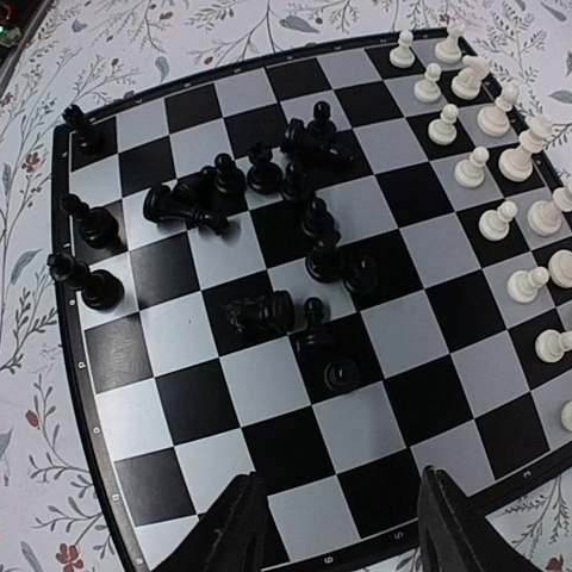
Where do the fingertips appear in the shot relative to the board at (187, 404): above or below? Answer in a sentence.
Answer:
The fingertips appear below the board at (187, 404) in the shot.
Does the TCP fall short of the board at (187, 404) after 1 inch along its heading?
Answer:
yep
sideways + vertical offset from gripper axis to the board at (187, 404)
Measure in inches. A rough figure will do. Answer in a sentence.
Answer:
You'd move 3 inches left and 1 inch down.
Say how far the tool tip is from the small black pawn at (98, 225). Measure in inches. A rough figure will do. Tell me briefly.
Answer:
6 inches in a straight line.
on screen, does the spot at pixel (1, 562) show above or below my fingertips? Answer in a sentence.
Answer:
In the image, the spot at pixel (1, 562) is below the fingertips.
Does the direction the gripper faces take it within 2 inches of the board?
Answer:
nope
